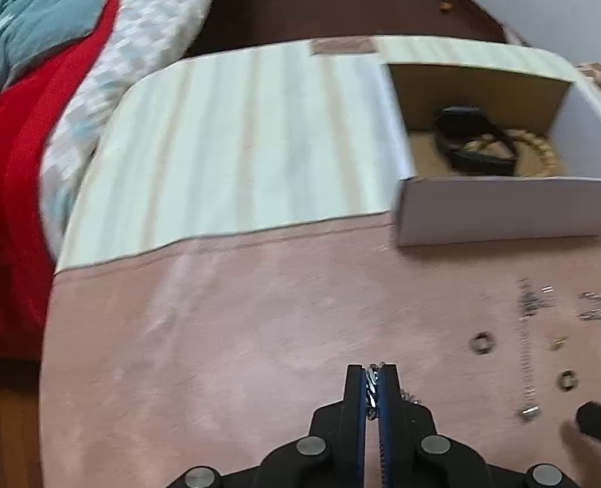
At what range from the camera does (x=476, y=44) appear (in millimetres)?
372

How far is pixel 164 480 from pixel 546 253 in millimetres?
305

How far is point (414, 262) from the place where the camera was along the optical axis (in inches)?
8.96

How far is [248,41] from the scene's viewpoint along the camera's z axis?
1.318 m

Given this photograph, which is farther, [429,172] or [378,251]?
[429,172]

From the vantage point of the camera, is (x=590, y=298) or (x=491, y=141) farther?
(x=491, y=141)

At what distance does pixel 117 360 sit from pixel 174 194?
138 millimetres

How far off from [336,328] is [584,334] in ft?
0.568

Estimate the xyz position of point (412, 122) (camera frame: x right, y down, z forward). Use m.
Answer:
(0.091, -0.105, 0.281)

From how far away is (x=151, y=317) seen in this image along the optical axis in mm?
232

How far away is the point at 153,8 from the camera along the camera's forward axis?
531 mm

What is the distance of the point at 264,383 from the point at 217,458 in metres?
0.056

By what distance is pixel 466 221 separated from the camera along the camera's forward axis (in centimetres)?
20.7

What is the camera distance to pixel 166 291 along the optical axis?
241 millimetres

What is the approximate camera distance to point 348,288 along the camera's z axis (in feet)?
0.736

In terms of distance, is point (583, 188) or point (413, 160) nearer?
point (583, 188)

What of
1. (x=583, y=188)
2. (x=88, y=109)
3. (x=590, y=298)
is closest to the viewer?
(x=583, y=188)

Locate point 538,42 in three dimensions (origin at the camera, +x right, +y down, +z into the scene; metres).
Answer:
(0.827, -0.794, 0.962)

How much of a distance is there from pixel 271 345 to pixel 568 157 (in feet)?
0.961

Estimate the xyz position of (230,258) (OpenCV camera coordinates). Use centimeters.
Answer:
(-4.9, 0.9, 24.7)

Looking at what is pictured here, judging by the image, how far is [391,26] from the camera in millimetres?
1294

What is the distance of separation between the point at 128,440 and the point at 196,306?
0.340 ft

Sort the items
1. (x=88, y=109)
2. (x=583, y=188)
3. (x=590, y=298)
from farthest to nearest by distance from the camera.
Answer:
1. (x=88, y=109)
2. (x=590, y=298)
3. (x=583, y=188)
